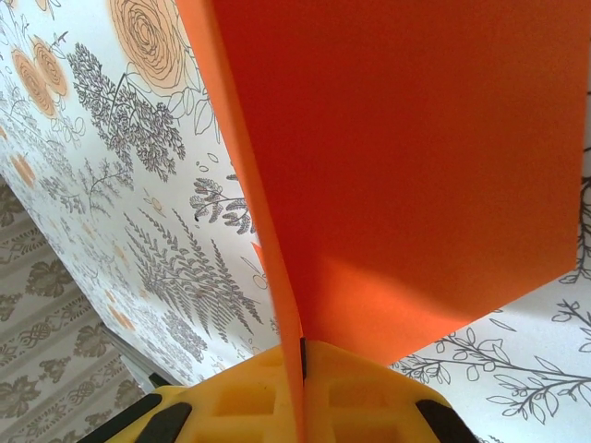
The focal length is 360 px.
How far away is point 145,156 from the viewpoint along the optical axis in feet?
0.55

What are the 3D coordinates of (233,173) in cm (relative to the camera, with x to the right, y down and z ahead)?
(-2.3, -1.7, 12.9)

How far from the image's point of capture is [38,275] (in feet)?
1.95

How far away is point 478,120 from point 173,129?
4.40 inches

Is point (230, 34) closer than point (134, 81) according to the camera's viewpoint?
Yes

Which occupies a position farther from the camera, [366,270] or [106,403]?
[106,403]

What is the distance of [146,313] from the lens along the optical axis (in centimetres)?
34.2

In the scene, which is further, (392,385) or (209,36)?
(209,36)

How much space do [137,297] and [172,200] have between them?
0.20 meters

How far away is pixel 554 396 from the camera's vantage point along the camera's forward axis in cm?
8.9

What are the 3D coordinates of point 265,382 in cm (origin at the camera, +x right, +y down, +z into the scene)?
(-0.6, 3.1, 7.0)

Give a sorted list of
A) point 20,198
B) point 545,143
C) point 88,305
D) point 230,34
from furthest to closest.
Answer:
point 88,305
point 20,198
point 230,34
point 545,143

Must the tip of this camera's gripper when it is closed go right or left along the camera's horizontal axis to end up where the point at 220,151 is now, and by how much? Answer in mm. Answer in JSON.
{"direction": "left", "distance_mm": 29}

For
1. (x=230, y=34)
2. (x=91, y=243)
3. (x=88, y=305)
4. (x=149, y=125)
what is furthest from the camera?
(x=88, y=305)

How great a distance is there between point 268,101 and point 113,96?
100 millimetres

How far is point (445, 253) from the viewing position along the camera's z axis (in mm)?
82

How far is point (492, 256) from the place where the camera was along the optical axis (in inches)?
3.00

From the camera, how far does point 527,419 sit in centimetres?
9.9

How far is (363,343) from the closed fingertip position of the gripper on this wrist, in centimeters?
3.0

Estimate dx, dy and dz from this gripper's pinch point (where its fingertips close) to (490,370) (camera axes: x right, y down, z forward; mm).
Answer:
(52, 5, 5)

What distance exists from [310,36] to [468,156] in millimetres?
42

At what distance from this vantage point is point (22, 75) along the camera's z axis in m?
0.22

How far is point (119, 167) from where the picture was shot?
195mm

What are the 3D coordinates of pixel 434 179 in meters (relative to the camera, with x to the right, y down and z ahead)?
(0.029, -0.009, 0.076)

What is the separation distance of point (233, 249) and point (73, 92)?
0.396 feet

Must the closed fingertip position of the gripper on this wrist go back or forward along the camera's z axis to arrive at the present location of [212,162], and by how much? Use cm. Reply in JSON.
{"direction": "forward", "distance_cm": 4.0}

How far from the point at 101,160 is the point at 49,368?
0.59 m
